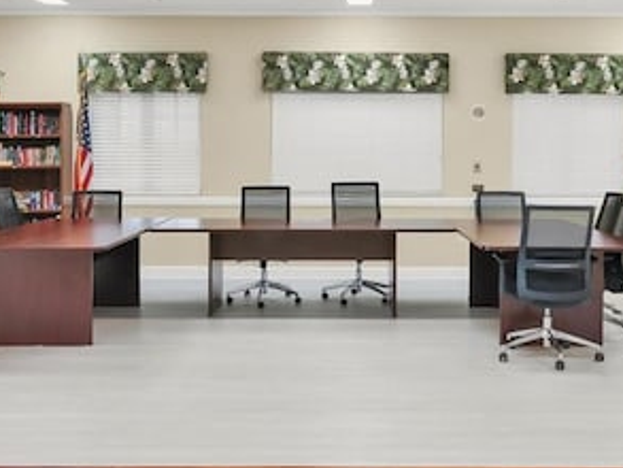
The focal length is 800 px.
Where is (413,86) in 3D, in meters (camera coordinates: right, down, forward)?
(1.13, -1.63, 8.64)

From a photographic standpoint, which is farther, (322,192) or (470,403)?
(322,192)

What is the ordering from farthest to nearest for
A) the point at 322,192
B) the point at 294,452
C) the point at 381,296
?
the point at 322,192 > the point at 381,296 > the point at 294,452

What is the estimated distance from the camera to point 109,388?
4.75 m

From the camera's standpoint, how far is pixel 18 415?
427cm

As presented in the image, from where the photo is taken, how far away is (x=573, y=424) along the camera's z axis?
4.11 metres

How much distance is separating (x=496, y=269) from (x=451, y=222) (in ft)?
1.94

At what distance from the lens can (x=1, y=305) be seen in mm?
5795

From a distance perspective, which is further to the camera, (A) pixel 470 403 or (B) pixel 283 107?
(B) pixel 283 107

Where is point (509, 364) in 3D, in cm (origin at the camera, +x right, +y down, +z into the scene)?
(128, 84, 521)

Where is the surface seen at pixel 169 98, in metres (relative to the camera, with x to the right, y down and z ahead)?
(-1.59, -1.52, 8.88)

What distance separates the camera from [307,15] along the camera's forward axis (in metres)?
8.67

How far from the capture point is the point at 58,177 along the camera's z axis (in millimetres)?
8740

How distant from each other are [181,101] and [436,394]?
5.36 meters

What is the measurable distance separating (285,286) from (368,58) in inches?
106

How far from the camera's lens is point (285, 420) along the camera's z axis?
4196 millimetres

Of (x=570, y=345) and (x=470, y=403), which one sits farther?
(x=570, y=345)

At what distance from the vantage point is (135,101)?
8895 mm

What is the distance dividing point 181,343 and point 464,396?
222cm

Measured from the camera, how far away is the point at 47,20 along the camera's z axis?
883cm

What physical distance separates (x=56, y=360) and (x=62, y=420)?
1247 mm

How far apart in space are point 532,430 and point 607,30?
237 inches

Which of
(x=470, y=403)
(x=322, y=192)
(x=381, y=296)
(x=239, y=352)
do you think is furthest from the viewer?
(x=322, y=192)
